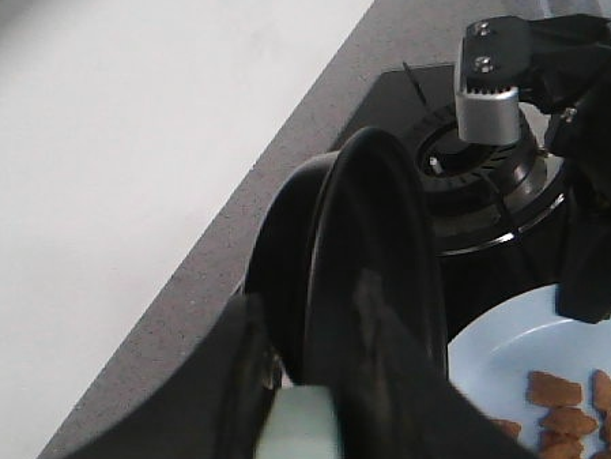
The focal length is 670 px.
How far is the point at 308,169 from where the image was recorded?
16.9cm

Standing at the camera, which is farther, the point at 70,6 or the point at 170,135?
the point at 170,135

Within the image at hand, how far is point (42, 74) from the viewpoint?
54.4cm

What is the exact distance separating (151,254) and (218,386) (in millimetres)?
578

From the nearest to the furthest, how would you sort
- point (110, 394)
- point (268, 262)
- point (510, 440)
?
1. point (510, 440)
2. point (268, 262)
3. point (110, 394)

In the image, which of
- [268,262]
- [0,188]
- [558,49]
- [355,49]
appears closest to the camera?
[268,262]

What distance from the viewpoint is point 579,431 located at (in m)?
0.34

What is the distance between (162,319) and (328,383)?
483 millimetres

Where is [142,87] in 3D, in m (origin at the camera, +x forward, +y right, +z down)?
(0.616, -0.151, -0.131)

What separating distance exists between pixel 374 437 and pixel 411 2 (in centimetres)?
83.2

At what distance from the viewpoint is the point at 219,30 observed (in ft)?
2.23

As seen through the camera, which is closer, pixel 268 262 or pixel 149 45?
pixel 268 262

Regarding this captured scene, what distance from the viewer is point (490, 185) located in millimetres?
476

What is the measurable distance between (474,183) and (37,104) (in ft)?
1.16

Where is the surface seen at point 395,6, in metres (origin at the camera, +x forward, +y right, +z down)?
(0.859, 0.117, -0.292)

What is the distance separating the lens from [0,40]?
1.692ft

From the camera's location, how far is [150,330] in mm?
635

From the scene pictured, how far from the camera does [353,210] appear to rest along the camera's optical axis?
0.23 m

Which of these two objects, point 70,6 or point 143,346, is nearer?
point 70,6

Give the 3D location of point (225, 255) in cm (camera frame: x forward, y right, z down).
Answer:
(65.8, -7.9, 2.5)

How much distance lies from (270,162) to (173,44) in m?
0.17

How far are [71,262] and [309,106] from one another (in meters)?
0.34

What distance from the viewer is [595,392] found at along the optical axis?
341 mm
